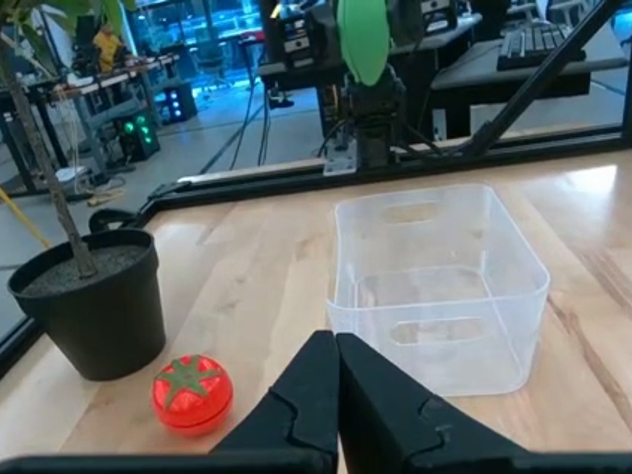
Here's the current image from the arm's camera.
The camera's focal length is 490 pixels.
Operator: Which way would a fan aimed from the potted plant at the red tomato at [193, 383] push the air, right or left as seen by the camera?
Robot: right
Operator: To make space for a caption beside the red tomato at [193, 383], away from the potted plant, should the image be padded on the left or right edge?
Robot: right
